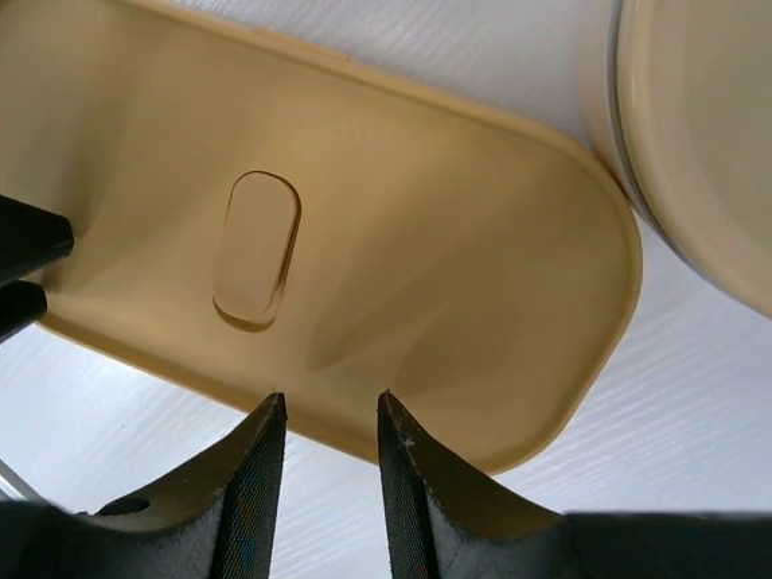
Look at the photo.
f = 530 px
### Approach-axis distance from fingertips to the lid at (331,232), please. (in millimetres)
25 mm

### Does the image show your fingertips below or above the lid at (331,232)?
below

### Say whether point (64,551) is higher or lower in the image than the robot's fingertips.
lower

